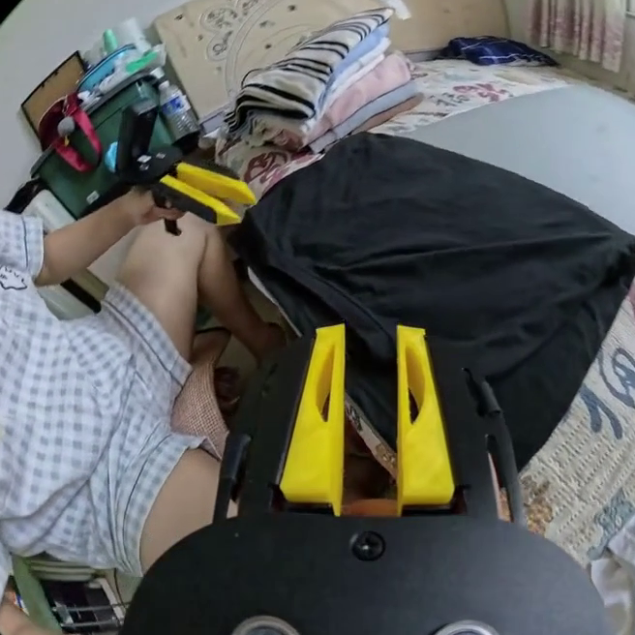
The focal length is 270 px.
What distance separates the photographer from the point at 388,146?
76.6 cm

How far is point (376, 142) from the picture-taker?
0.796m

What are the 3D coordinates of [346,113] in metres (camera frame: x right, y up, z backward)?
(0.076, 0.799, -0.905)

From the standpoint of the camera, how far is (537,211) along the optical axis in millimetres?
455

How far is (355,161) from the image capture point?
0.768 meters

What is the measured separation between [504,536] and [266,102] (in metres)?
1.085

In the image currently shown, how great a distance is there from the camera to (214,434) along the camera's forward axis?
2.754 feet

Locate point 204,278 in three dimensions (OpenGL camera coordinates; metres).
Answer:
(-0.497, 0.173, -1.157)

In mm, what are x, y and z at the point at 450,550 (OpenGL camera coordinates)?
(24, -46, -36)

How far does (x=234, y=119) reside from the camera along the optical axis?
93.0cm

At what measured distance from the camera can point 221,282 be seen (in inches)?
45.64

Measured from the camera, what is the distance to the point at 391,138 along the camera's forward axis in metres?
0.790

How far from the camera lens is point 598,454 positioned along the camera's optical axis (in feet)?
0.811

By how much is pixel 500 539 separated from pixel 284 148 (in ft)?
4.093
